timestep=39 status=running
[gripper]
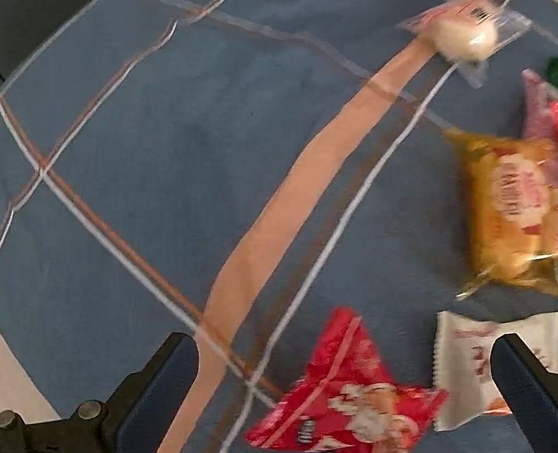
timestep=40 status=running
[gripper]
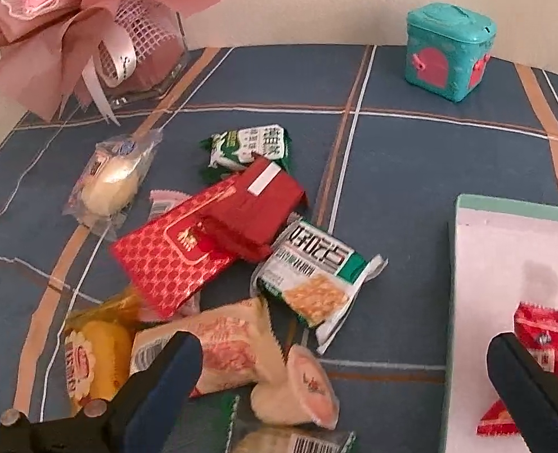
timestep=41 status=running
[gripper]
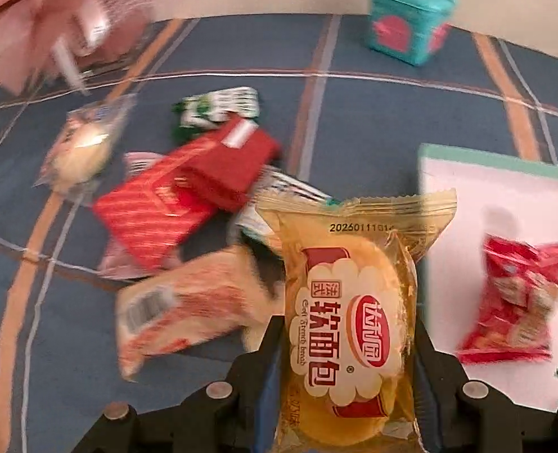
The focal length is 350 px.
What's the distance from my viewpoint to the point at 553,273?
6.1 inches

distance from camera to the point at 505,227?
8.6 inches

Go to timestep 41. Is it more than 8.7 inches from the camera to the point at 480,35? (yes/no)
Yes

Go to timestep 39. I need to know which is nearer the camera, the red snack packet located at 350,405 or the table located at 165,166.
The red snack packet

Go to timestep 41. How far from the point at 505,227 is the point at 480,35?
12.9 inches

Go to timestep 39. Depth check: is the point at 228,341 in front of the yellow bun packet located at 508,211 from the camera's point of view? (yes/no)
No

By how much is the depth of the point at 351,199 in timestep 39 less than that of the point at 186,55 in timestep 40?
10.2 inches

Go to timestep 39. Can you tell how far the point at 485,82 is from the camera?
9.2 inches

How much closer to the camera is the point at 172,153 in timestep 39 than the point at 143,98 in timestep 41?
4.5 inches

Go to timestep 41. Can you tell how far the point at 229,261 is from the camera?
7.7 inches

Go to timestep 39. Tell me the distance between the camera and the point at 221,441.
5.9 inches

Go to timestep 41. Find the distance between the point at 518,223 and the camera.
8.6 inches

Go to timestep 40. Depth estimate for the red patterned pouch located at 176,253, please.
8.3 inches

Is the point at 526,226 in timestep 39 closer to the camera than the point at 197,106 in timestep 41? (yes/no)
Yes

